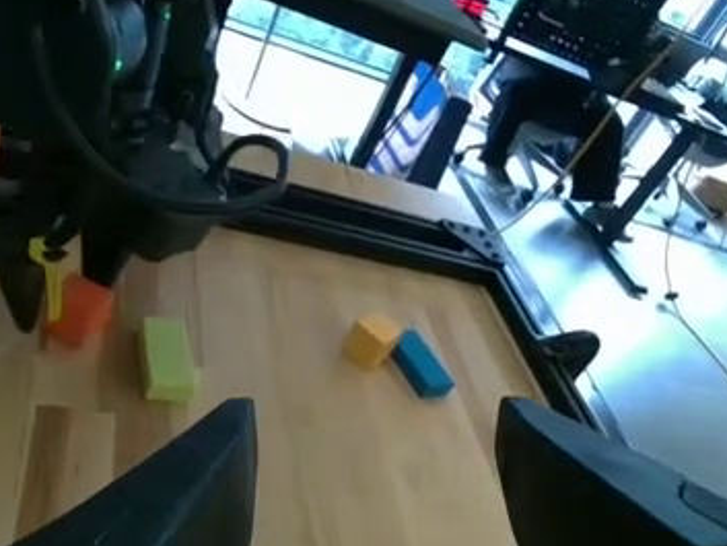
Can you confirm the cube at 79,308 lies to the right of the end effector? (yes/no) no
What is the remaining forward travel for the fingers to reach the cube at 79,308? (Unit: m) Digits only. 0.290
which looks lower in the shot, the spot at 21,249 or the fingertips the fingertips
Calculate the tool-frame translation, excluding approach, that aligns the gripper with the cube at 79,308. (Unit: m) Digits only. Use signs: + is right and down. (-0.163, 0.087)
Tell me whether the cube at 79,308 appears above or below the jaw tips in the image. above
